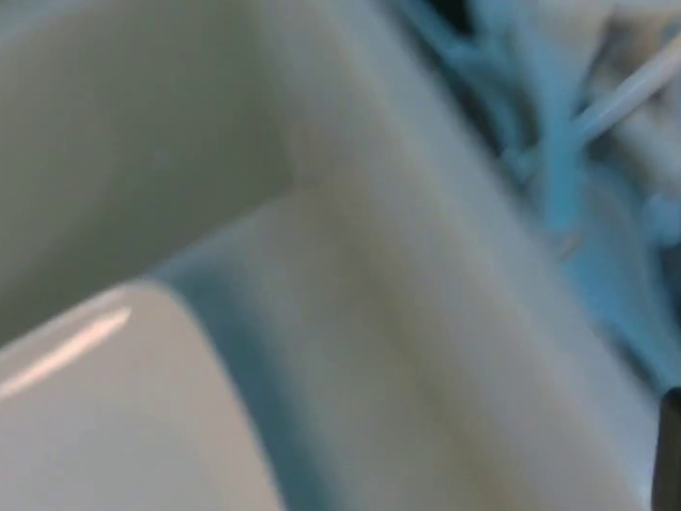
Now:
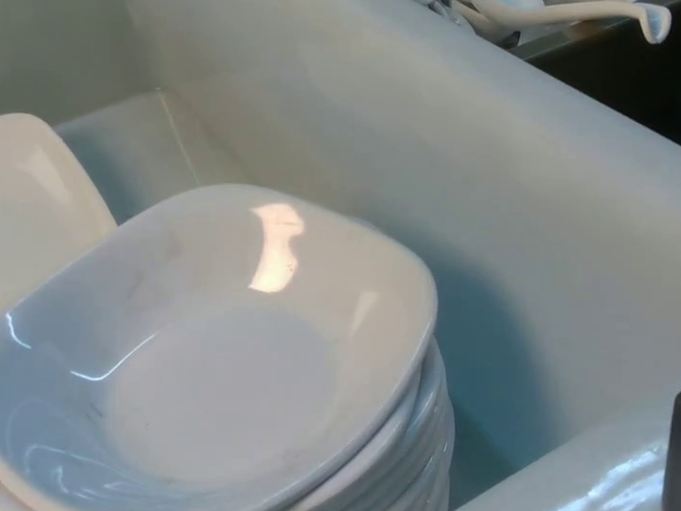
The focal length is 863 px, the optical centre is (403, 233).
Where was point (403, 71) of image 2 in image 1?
out of view
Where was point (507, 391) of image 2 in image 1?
out of view
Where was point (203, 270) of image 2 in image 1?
out of view
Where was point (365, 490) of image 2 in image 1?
out of view
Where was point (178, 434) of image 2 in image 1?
out of view
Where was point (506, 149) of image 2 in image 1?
out of view
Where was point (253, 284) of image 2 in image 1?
out of view
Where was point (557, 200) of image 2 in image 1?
out of view
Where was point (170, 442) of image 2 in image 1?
out of view
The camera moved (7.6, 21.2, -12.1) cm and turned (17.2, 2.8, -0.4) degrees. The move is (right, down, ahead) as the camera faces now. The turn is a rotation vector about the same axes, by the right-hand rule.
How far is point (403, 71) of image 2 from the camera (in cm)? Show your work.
Same point in image 1: out of view, so can't triangulate
Estimated depth ≈ 28.6 cm
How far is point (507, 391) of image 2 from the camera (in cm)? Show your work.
Same point in image 1: out of view, so can't triangulate
Estimated depth ≈ 29.7 cm
